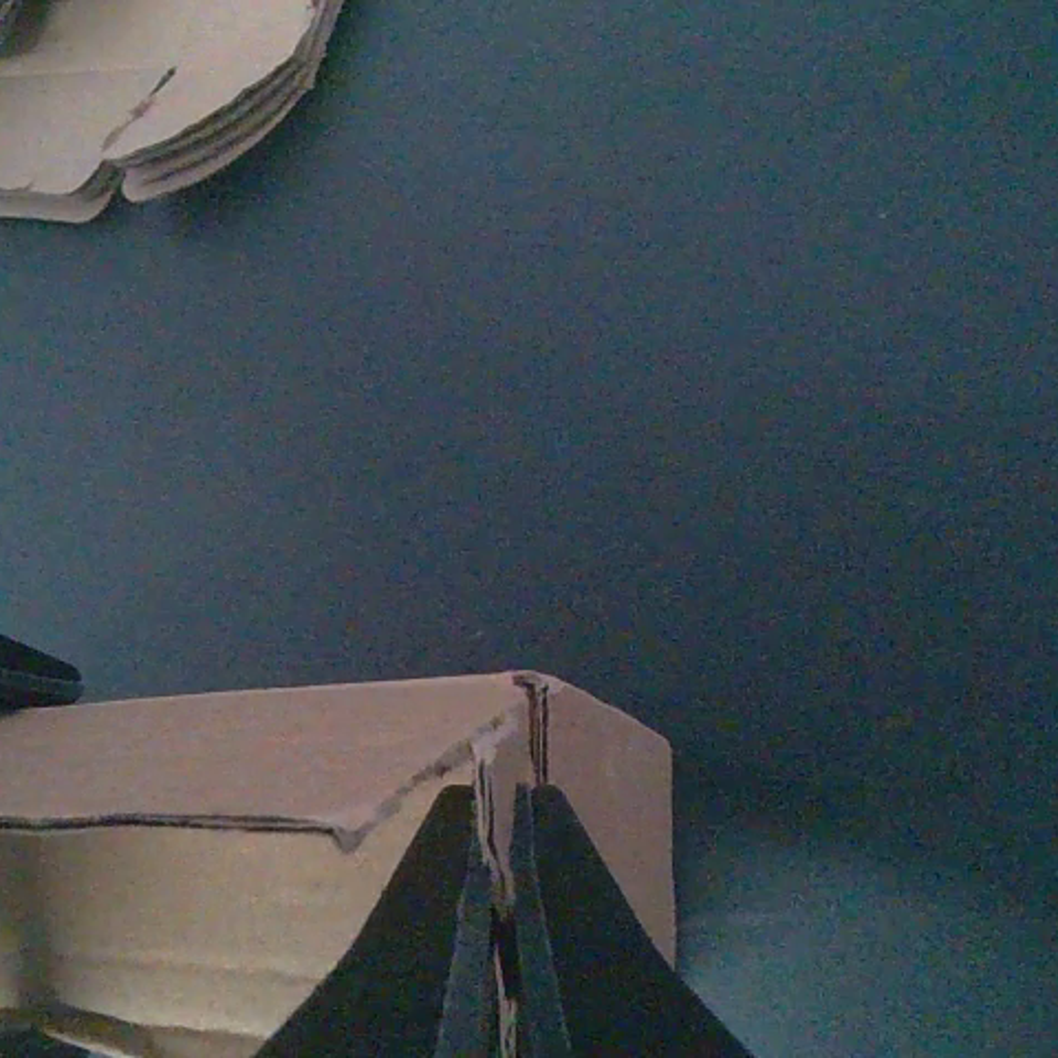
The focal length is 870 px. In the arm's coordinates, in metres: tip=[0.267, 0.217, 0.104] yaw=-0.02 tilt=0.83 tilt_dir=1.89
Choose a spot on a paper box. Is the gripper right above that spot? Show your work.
Paper box: pixel (122, 876)
Spot straight below the gripper: (648, 824)
Error right in the picture ≈ -0.055 m
Error up in the picture ≈ -0.007 m
Picture right, in the arm's axes = (cos(yaw), sin(yaw)) = (cos(-0.02), sin(-0.02)) = (1.000, -0.020)
Picture up, in the arm's axes = (-sin(yaw), cos(yaw)) = (0.020, 1.000)
Move = error right × picture right + error up × picture up = -0.055 × (1.000, -0.020) + (-0.007) × (0.020, 1.000) = (-0.055, -0.006) m
Goal = tip + move = (0.267, 0.217) + (-0.055, -0.006) = (0.212, 0.211) m
Length of the move = √((-0.055)² + (-0.006)²) = 0.055 m
Lined up (within 0.02 m)? 0.055 ≥ 0.02, so no
